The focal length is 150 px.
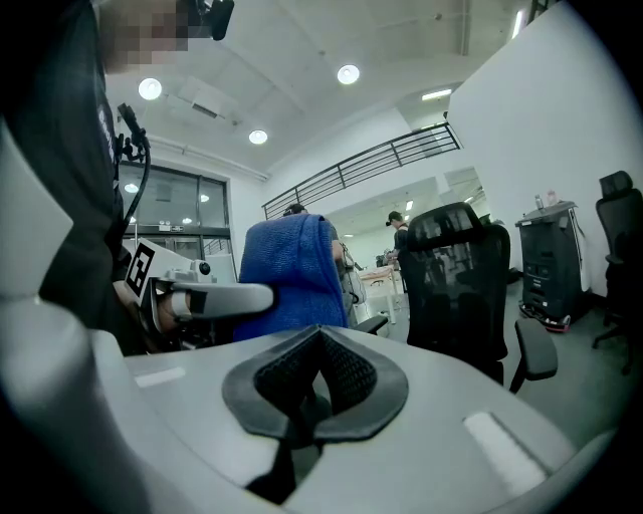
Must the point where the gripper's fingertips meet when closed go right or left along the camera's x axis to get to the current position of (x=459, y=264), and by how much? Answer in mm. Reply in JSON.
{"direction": "right", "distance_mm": 597}

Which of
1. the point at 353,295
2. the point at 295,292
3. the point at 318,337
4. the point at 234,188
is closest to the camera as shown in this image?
the point at 318,337

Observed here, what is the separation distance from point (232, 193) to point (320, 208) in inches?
111.10

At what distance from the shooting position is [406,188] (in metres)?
3.195

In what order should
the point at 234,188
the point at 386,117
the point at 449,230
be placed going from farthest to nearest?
the point at 234,188, the point at 386,117, the point at 449,230

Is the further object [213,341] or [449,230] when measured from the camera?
[449,230]

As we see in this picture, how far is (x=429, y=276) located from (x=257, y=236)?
0.774 meters

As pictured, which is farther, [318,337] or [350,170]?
[350,170]

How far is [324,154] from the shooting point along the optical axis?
4.075 meters

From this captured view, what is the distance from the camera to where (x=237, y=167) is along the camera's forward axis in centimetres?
420.2

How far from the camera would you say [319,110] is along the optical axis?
3.474 m

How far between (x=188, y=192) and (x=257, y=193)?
2.261 meters

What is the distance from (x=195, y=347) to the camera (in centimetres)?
11.0

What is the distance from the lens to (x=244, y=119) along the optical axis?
3167 mm

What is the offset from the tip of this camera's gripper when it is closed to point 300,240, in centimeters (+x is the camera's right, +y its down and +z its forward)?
(-1.0, -6.0, 1.1)

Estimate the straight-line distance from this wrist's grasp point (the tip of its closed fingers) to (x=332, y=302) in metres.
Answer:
0.025

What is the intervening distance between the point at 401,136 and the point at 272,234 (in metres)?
4.639

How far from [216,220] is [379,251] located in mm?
5208

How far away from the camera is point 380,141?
3.349 metres

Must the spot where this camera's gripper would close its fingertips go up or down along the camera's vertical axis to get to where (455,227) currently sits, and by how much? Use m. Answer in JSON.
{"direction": "up", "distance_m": 0.148}

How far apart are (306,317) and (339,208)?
397.8 cm

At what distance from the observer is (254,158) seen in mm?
4496

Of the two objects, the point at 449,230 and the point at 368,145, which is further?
the point at 368,145

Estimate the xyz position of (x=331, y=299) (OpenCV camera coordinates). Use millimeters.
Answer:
(7, 42, 124)

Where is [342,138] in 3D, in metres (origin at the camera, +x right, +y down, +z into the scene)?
(0.570, -3.238, 3.810)

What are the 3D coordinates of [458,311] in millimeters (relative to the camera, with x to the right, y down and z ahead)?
(585, 268, 495)

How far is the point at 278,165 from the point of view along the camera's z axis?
4.869m
